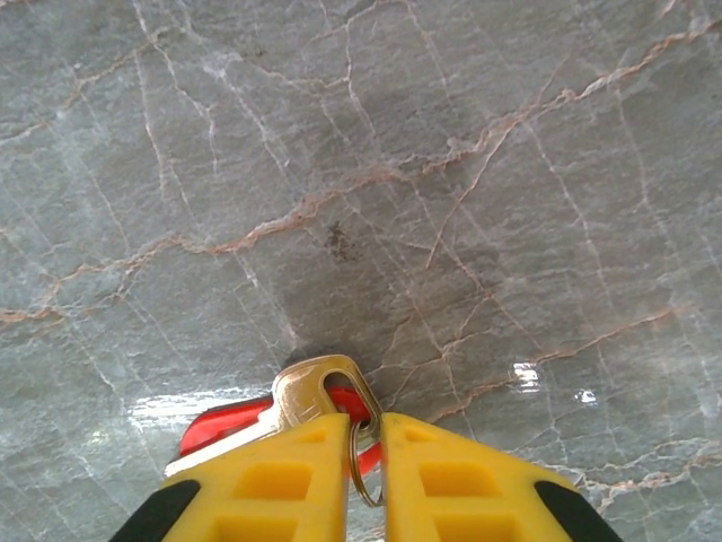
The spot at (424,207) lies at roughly 0.087 m from the camera.
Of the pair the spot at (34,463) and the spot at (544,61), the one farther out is the spot at (34,463).
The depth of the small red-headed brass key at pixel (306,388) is 0.095 m.
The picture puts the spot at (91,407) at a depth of 0.103 m.
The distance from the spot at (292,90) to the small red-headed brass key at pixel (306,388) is 0.061 m.
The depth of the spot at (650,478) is 0.100 m.
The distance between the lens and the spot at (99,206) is 0.091 m.
